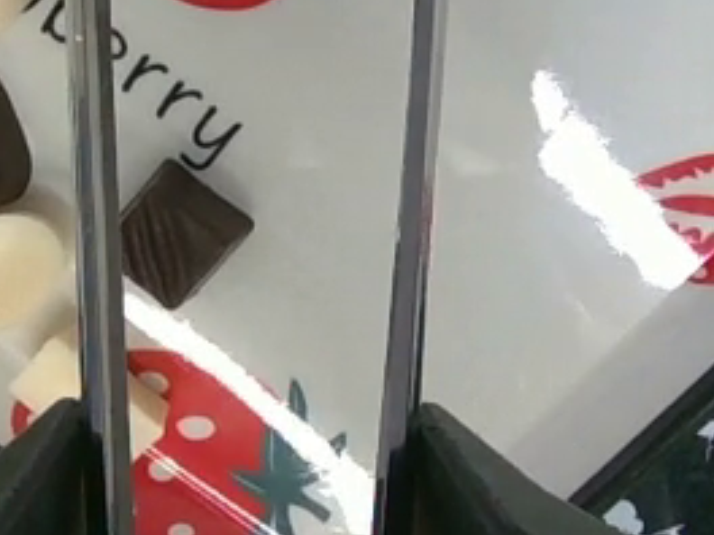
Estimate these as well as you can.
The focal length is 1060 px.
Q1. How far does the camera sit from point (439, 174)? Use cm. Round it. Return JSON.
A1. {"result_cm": 25}

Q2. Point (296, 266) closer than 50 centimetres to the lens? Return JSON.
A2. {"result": true}

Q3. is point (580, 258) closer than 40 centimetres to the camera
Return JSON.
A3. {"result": true}

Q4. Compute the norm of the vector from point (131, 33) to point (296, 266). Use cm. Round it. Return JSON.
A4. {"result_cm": 7}

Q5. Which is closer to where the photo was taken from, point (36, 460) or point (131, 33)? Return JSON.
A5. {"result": "point (36, 460)"}

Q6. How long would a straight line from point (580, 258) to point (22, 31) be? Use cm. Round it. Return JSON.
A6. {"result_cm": 14}

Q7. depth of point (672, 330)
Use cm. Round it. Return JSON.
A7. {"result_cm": 25}

